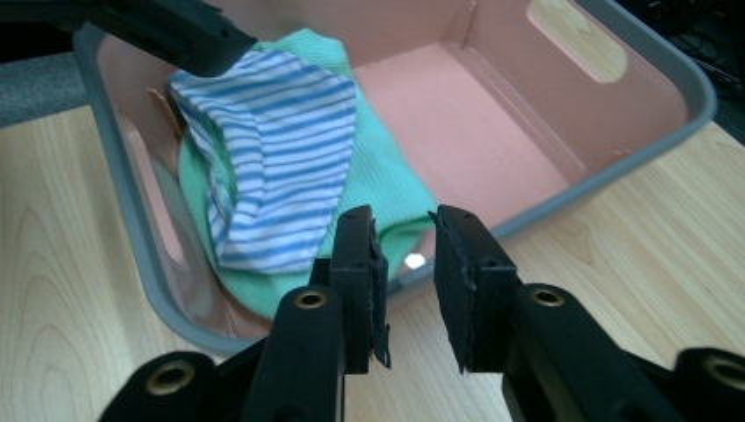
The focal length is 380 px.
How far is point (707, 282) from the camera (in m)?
0.238
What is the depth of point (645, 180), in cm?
27.4
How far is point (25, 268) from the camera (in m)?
0.208
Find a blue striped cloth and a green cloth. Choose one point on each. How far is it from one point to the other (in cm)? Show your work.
Blue striped cloth: at (267, 113), depth ≈ 23.4 cm
Green cloth: at (383, 185), depth ≈ 21.8 cm
Gap across the image ≈ 8.4 cm
Depth gap = 23.4 − 21.8 = 1.6 cm
Straight-line distance = √(gap across the image² + depth gap²) = √(8.4² + 1.6²) = 8.6 cm
